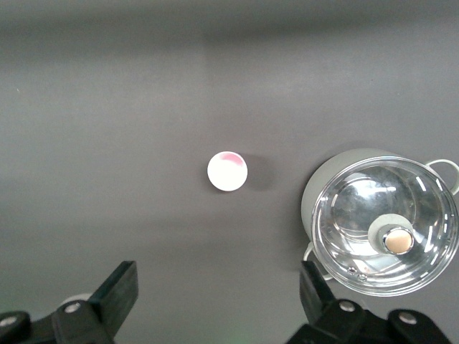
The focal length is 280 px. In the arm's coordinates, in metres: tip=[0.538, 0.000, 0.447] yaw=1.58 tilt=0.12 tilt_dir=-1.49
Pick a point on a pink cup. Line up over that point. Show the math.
Pink cup: pixel (227, 171)
Spot straight below the gripper: (250, 174)
Gap right in the image ~ -0.047 m
Gap up in the image ~ 0.008 m
Image right, in the arm's axes = (cos(yaw), sin(yaw)) = (cos(1.58), sin(1.58)) = (-0.009, 1.000)
Image up, in the arm's axes = (-sin(yaw), cos(yaw)) = (-1.000, -0.009)
Move = gap right * image right + gap up * image up = -0.047 * (-0.009, 1.000) + 0.008 * (-1.000, -0.009) = (-0.008, -0.047) m
Goal = tip + move = (0.538, 0.000) + (-0.008, -0.047) = (0.530, -0.047) m
Distance to move = sqrt((-0.008)**2 + (-0.047)**2) = 0.048 m
Lined up before the move (within 0.02 m)? 0.048 >= 0.02, so no
